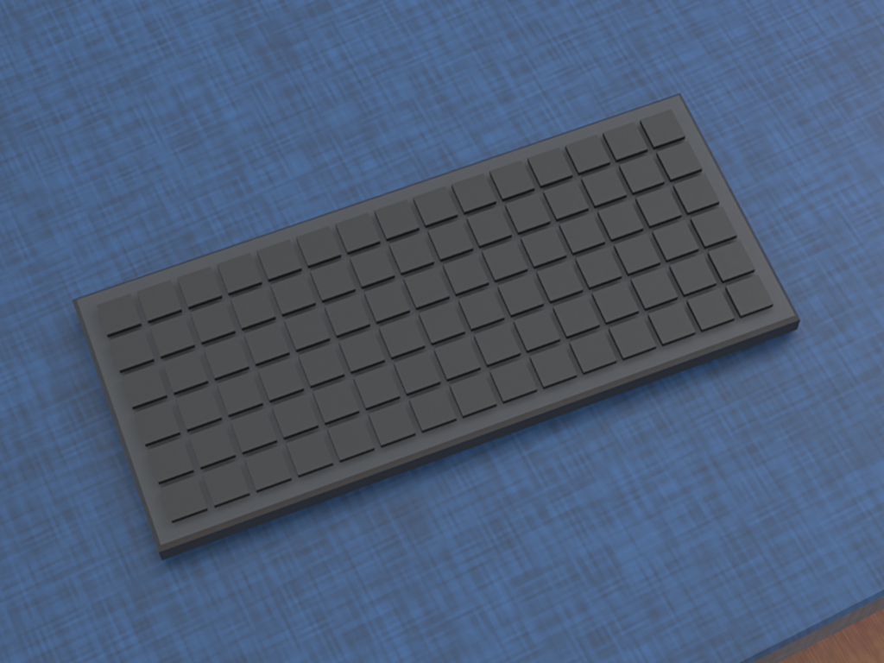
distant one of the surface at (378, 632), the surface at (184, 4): the surface at (184, 4)
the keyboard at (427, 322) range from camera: 87.6 cm
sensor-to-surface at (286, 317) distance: 88.2 cm
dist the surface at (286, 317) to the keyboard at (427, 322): 6.4 cm
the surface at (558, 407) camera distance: 86.2 cm
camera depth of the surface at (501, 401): 86.2 cm
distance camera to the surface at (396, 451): 85.2 cm
